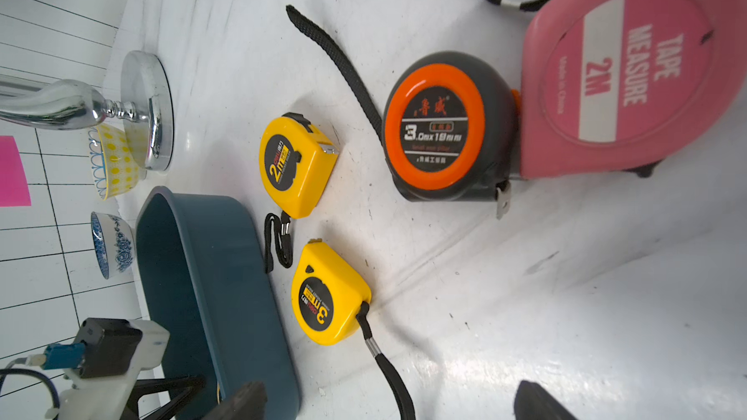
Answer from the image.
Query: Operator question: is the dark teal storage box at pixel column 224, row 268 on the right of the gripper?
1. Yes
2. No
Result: 2
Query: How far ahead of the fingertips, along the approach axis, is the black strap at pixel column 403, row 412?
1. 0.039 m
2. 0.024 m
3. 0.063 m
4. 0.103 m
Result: 1
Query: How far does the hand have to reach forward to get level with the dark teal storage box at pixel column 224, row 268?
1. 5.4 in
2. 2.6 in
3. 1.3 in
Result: 1
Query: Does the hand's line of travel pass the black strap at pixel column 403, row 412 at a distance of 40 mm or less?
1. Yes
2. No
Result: 2
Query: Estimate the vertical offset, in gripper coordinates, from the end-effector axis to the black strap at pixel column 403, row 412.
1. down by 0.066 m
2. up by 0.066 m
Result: 1
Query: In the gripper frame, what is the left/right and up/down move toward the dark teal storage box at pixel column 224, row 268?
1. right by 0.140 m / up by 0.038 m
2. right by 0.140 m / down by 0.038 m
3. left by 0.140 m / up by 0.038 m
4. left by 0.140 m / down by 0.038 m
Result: 4
